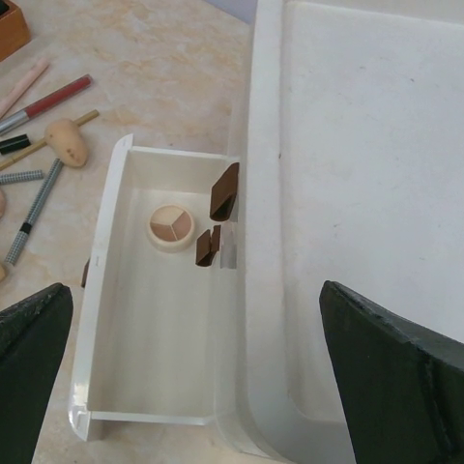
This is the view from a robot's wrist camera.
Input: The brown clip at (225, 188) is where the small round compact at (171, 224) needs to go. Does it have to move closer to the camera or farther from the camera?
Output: Closer.
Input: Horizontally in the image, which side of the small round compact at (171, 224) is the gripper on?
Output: Right.
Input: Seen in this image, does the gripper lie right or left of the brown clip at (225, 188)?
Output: Left.
